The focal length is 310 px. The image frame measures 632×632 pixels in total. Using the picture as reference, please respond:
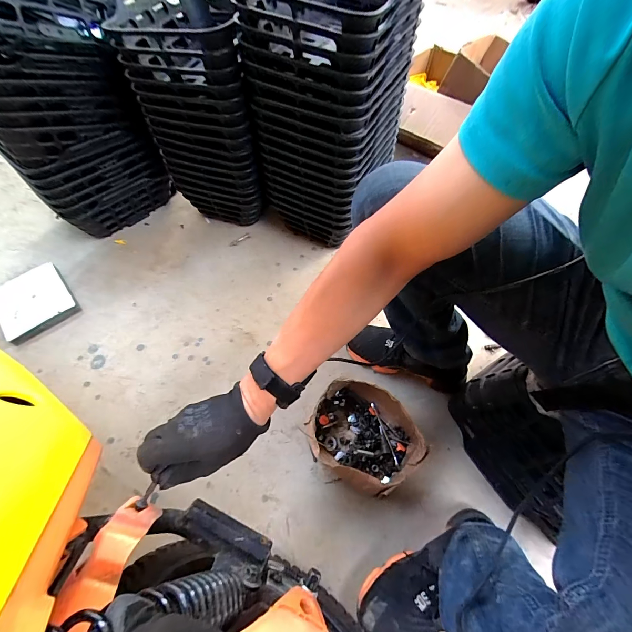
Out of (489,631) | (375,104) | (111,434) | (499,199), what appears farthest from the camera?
(111,434)

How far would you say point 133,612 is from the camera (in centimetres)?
20.2

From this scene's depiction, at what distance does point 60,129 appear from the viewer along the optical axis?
27.03 inches

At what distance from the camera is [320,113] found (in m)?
0.574

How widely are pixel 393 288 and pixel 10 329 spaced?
898 mm

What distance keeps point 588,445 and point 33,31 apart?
110.3 cm

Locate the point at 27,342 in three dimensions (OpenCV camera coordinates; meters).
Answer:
(-0.683, 0.063, 0.738)

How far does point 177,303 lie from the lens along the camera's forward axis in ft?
2.638

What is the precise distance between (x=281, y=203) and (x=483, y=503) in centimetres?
80.7

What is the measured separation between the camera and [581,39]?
0.161m

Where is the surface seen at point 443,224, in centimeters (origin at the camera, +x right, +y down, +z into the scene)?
(10.7, -7.7, 25.7)

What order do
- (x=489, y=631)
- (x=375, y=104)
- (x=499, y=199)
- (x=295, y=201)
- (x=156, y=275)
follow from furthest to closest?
(x=156, y=275)
(x=295, y=201)
(x=375, y=104)
(x=489, y=631)
(x=499, y=199)

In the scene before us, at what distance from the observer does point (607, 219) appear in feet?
0.698

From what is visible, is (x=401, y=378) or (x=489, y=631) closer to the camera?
(x=489, y=631)

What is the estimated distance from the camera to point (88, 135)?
0.729m

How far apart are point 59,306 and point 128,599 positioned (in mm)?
792

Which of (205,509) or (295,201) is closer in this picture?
(205,509)

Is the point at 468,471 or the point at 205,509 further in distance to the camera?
the point at 468,471

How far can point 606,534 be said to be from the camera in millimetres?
241

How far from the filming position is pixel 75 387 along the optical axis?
692mm

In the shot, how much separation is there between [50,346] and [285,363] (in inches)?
28.36

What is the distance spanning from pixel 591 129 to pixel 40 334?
1014 mm

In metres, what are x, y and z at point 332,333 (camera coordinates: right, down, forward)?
(0.019, 0.020, 0.344)
